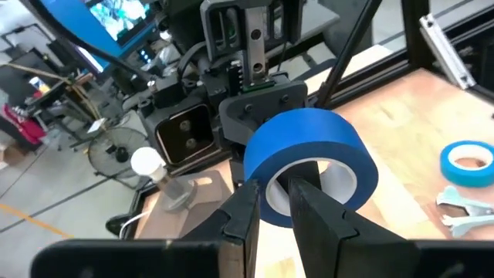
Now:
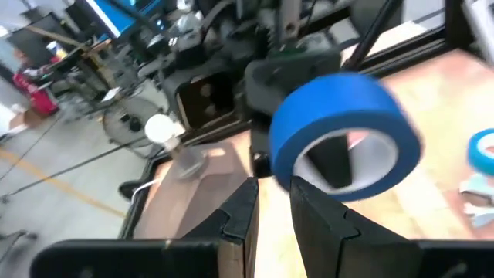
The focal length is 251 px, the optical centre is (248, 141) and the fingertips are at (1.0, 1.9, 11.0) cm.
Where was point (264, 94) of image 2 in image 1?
[237, 127]
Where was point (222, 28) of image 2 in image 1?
[200, 63]
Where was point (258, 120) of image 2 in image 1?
[235, 149]
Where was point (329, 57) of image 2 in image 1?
[295, 90]
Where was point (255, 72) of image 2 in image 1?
[228, 109]
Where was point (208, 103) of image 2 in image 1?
[188, 138]
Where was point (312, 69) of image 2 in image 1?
[280, 101]
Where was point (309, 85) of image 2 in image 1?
[275, 118]
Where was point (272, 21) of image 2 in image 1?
[242, 59]
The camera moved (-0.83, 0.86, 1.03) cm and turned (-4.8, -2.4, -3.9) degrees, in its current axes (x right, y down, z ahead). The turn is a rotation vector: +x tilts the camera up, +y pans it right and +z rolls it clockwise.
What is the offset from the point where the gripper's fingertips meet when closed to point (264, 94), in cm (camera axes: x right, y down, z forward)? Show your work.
Same point in image 1: (237, 127)
Lens distortion: small
With the camera's turn undone = (237, 127) rotated by (4.8, 2.4, 3.9) degrees = (249, 105)
Disparity in x = 249 - 264 = -15 px
Pixels from centre = 249 - 248 = 1 px
Depth = (focal length * move right - pixels from centre * move ahead) / disparity = (251 * (-0.83) - 1 * 1.03) / (-15) = (-208.33 - 1.03) / (-15) = -209.36 / (-15) = 14.0 cm
Right of the camera = (x - centre x) * depth / focal length = (264 - 248) * 14.0 / 251 = 0.9 cm
Down from the camera = (y - centre y) * depth / focal length = (94 - 141) * 14.0 / 251 = -2.6 cm
From the fingertips = (right, down, depth) - fingertips = (0.9, -2.6, 14.0) - (1.0, 1.9, 11.0) = (-0.1, -4.5, 3.0) cm
Between the fingers? no
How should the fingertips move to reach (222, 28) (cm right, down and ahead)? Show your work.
Same point in image 1: (200, 63)
Lens distortion: small
With the camera's turn undone = (200, 63) rotated by (4.8, 2.4, 3.9) degrees = (216, 37)
Disparity in y = 37 - 28 = 9 px, too small to triangulate
Depth ~ 18.1 cm
Right of the camera = (x - centre x) * depth / focal length = (222 - 248) * 18.1 / 251 = -1.9 cm
Down from the camera = (y - centre y) * depth / focal length = (28 - 141) * 18.1 / 251 = -8.1 cm
From the fingertips = (right, down, depth) - fingertips = (-1.9, -8.1, 18.1) - (1.0, 1.9, 11.0) = (-2.9, -10.0, 7.1) cm
Between the fingers? no
